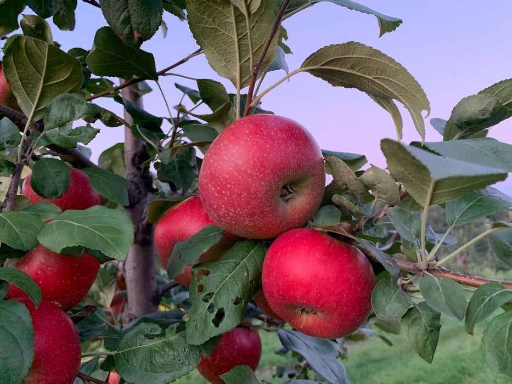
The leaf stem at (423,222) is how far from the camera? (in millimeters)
344
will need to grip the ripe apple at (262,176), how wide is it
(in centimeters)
7.7
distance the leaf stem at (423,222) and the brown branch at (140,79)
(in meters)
0.266
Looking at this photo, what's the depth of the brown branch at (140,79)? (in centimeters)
49.9
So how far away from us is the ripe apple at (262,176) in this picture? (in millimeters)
363
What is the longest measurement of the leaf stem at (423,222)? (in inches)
1.9
